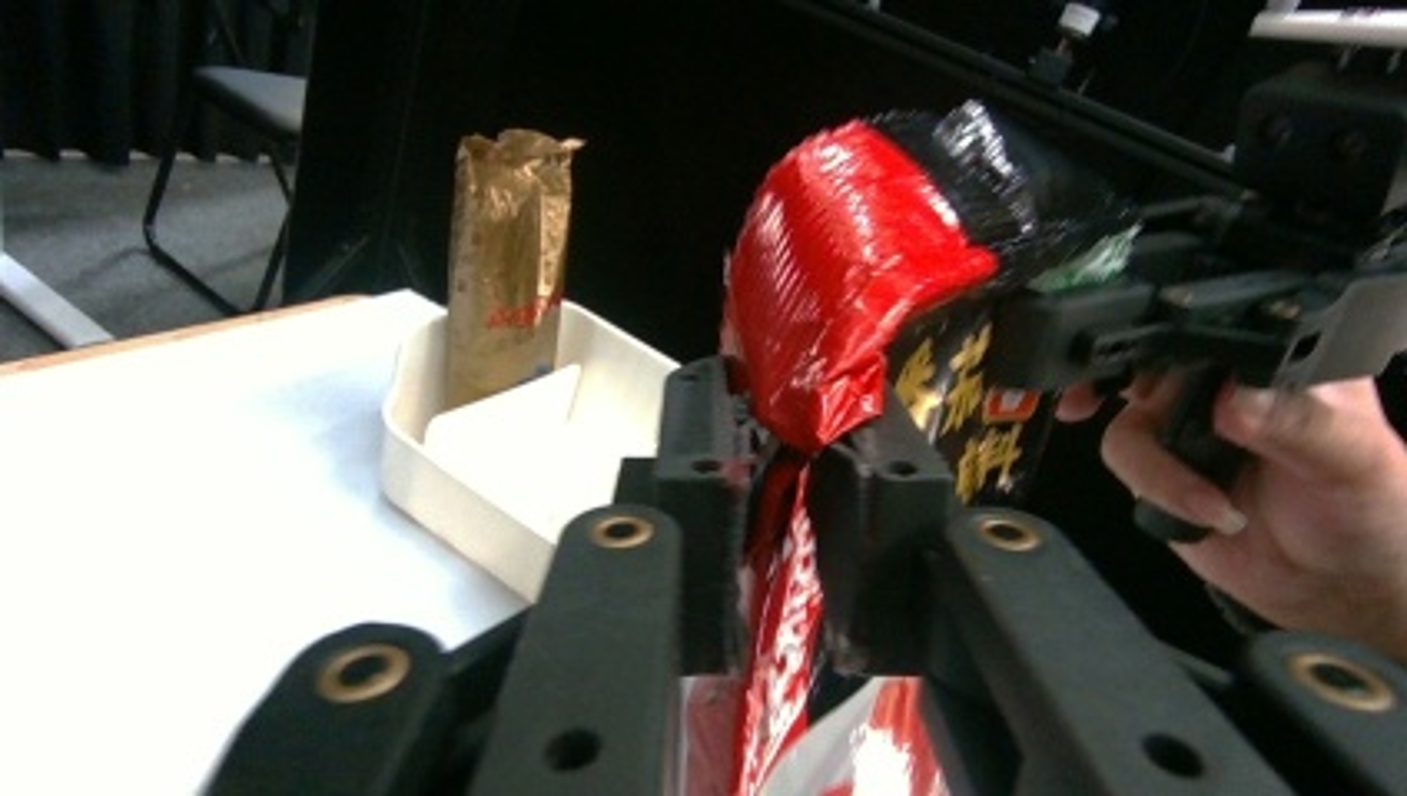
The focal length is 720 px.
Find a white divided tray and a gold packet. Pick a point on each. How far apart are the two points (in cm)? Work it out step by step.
White divided tray: pixel (499, 465), depth ≈ 40.6 cm
Gold packet: pixel (509, 170), depth ≈ 35.3 cm
Gap across the image ≈ 15.1 cm
Depth gap = 40.6 − 35.3 = 5.3 cm
Total distance = √(gap across the image² + depth gap²) = √(15.1² + 5.3²) = 16.0 cm
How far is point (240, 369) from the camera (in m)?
0.42
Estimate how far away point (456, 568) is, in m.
0.35
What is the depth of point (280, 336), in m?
0.46
